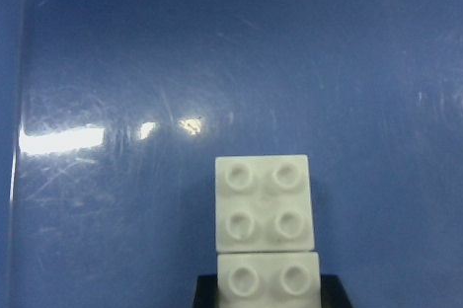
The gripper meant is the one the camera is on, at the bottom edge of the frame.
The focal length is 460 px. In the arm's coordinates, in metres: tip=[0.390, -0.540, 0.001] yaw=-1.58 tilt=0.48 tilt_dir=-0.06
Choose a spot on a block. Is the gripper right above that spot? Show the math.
Block: pixel (264, 194)
Going straight down, the gripper lands at: (267, 303)
Gap right in the image ≈ -0.001 m
Gap up in the image ≈ 0.034 m
Image right, in the arm's axes = (cos(yaw), sin(yaw)) = (cos(-1.58), sin(-1.58)) = (-0.009, -1.000)
Image up, in the arm's axes = (-sin(yaw), cos(yaw)) = (1.000, -0.009)
Move = gap right × image right + gap up × image up = -0.001 × (-0.009, -1.000) + 0.034 × (1.000, -0.009) = (0.034, 0.001) m
Goal = tip + move = (0.390, -0.540) + (0.034, 0.001) = (0.424, -0.539) m
Length of the move = √(0.034² + 0.001²) = 0.034 m
Lined up (within 0.02 m)? 0.034 ≥ 0.02, so no
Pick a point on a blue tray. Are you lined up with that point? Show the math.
Blue tray: pixel (110, 44)
Going straight down, the gripper lands at: (267, 303)
Gap right in the image ≈ -0.063 m
Gap up in the image ≈ 0.105 m
Image right, in the arm's axes = (cos(yaw), sin(yaw)) = (cos(-1.58), sin(-1.58)) = (-0.009, -1.000)
Image up, in the arm's axes = (-sin(yaw), cos(yaw)) = (1.000, -0.009)
Move = gap right × image right + gap up × image up = -0.063 × (-0.009, -1.000) + 0.105 × (1.000, -0.009) = (0.106, 0.062) m
Goal = tip + move = (0.390, -0.540) + (0.106, 0.062) = (0.496, -0.478) m
Length of the move = √(0.106² + 0.062²) = 0.123 m
Lined up (within 0.02 m)? 0.123 ≥ 0.02, so no
